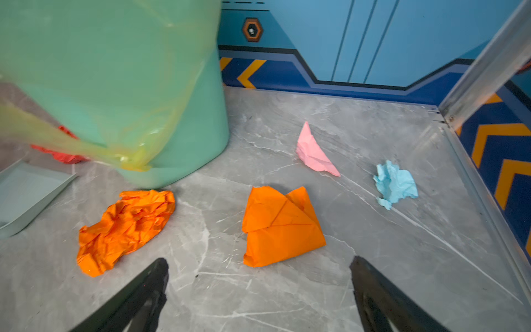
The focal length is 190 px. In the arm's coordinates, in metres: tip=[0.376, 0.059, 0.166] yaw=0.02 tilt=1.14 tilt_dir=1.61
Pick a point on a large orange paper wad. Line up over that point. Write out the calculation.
Large orange paper wad: pixel (135, 218)
Where the gripper would land: (262, 295)
Offset right in the picture ~ -0.172 m
Offset up in the picture ~ 0.081 m
Picture right, in the arm's axes = (cos(yaw), sin(yaw)) = (cos(0.02), sin(0.02)) = (1.000, 0.020)
Picture up, in the arm's axes = (-sin(yaw), cos(yaw)) = (-0.020, 1.000)
Move = offset right * picture right + offset up * picture up = -0.172 * (1.000, 0.020) + 0.081 * (-0.020, 1.000) = (-0.174, 0.078) m
Goal = tip + move = (0.376, 0.059) + (-0.174, 0.078) = (0.202, 0.137) m
Distance to move = sqrt((-0.174)**2 + 0.078**2) = 0.191 m
Already lined up (within 0.02 m)? 0.191 >= 0.02, so no
